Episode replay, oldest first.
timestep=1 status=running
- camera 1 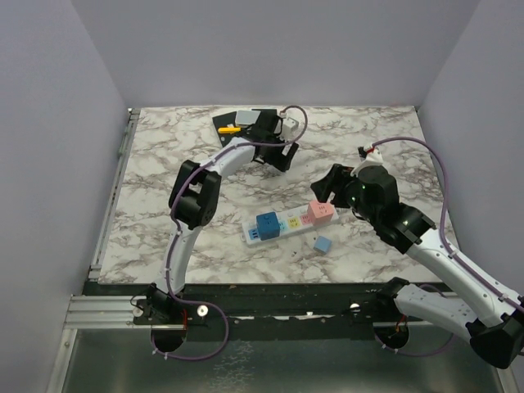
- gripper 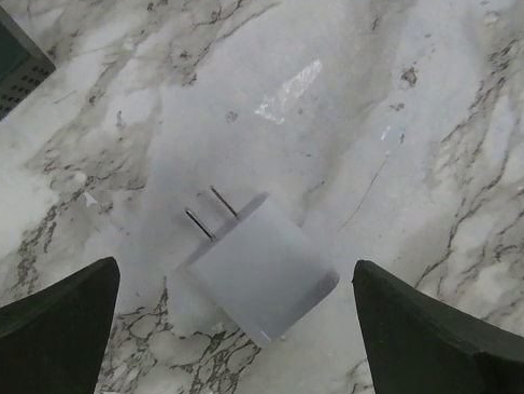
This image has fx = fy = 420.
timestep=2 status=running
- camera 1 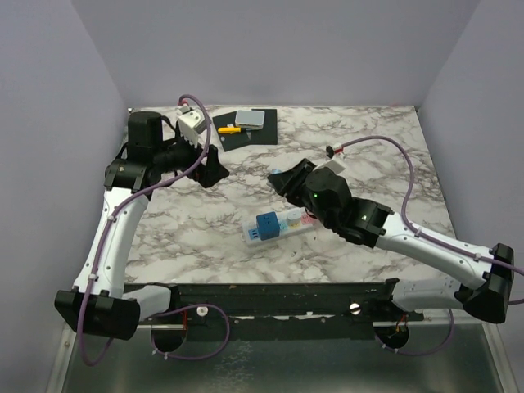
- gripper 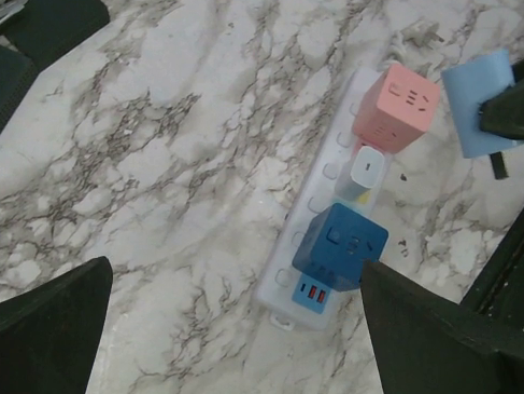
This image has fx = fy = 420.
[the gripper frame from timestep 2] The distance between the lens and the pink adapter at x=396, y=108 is 42.2 centimetres.
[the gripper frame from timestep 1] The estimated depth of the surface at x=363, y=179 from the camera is 17.9 centimetres.
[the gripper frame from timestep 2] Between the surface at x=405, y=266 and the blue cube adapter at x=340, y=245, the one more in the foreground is the blue cube adapter at x=340, y=245.
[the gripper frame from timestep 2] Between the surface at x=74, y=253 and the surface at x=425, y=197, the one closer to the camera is the surface at x=74, y=253.
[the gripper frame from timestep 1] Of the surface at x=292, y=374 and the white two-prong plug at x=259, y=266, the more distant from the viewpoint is the surface at x=292, y=374.
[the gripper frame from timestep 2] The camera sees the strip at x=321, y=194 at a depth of 44.6 centimetres.
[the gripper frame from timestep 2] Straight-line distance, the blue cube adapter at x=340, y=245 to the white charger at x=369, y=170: 9.0 centimetres.
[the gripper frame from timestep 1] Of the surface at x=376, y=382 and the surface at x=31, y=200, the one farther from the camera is the surface at x=31, y=200.
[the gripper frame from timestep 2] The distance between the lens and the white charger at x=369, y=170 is 41.7 centimetres.
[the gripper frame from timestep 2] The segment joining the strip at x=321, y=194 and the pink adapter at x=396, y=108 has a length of 11.3 centimetres.
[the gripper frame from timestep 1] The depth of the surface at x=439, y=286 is 18.9 centimetres.
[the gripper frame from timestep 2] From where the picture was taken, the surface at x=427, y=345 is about 9.3 centimetres away.
